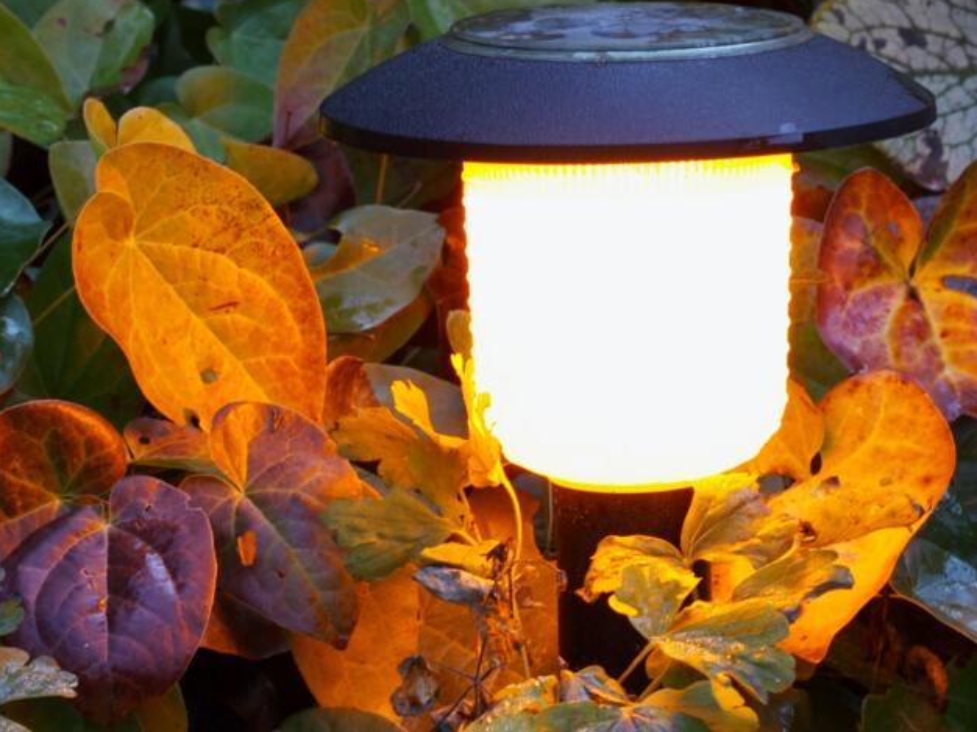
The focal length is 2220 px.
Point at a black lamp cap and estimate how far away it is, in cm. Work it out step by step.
Pixel: (625, 91)
Edges: (320, 110), (920, 86)
Size in the image = sqrt((920 - 320)^2 + (110 - 86)^2) = 600 px
True size ≈ 13.0 cm
Distance = focal length * true size / size in the image = 2220 * 13.0 / 600 = 48.1 cm
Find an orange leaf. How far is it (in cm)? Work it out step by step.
Pixel: (870, 465)
Edges: (820, 659), (904, 378)
Size in the image = sqrt((904 - 820)^2 + (659 - 378)^2) = 293 px
True size ≈ 7.1 cm
Distance = focal length * true size / size in the image = 2220 * 7.1 / 293 = 53.8 cm
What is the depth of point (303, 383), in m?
0.540
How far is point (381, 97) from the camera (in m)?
0.497
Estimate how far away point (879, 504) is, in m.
0.523
